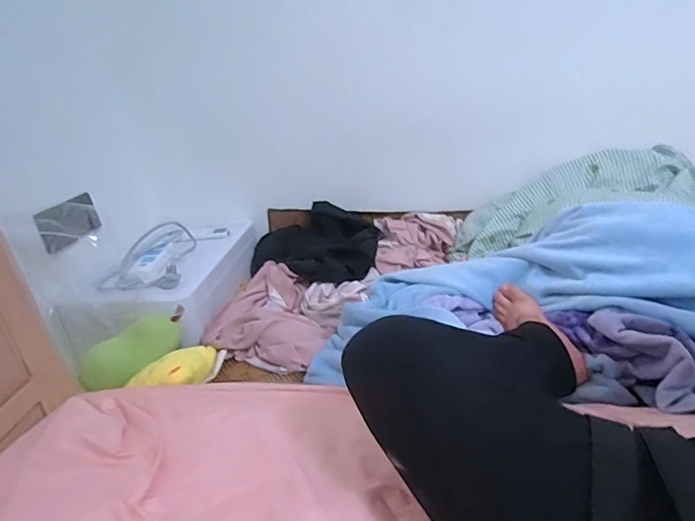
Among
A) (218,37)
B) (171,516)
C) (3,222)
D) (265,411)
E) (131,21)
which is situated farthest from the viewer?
(218,37)

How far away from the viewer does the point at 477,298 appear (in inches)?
32.51

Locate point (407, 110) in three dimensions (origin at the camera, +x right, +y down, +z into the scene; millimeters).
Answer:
(174, -432, 1343)

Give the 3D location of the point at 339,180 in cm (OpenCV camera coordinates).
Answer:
(-2.3, -22.9, 133.4)

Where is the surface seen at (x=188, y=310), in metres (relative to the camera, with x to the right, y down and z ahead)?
(-0.286, 0.091, 0.837)

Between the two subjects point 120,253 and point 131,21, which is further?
point 131,21

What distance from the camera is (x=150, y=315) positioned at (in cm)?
80.8

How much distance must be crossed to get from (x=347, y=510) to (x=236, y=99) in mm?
1043

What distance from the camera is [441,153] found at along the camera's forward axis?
1379mm

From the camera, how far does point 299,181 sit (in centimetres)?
129.6

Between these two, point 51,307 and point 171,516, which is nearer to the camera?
point 171,516

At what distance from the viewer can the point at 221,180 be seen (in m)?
1.18

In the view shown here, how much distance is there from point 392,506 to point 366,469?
1.88 inches

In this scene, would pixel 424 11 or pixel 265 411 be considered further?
pixel 424 11

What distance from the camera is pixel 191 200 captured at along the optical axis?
3.684ft

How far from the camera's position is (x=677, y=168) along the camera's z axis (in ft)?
3.36

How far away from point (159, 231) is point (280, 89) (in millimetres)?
503

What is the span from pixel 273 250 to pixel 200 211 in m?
0.20

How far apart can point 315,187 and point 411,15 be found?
532 mm

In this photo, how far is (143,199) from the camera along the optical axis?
3.405 feet

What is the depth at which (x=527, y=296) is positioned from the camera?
792mm

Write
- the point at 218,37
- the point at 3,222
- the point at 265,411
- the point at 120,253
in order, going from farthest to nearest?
1. the point at 218,37
2. the point at 120,253
3. the point at 3,222
4. the point at 265,411

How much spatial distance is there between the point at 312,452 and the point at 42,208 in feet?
2.28
